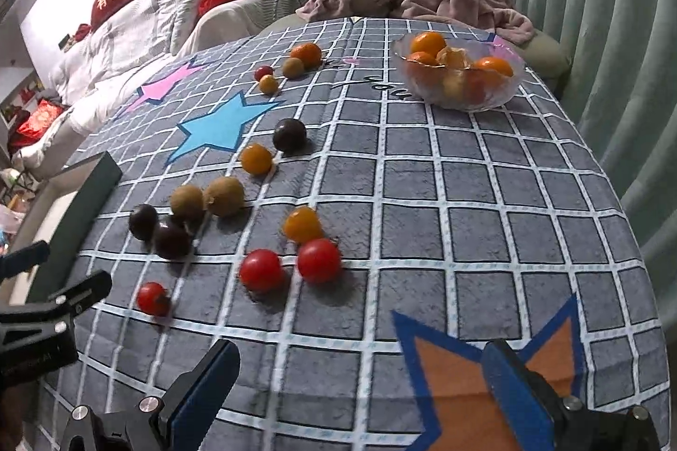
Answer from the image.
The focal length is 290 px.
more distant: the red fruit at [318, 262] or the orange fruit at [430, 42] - The orange fruit.
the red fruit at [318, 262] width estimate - 2.1 cm.
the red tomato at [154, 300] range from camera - 13.2 cm.
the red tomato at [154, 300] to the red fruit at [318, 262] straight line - 9.9 cm.
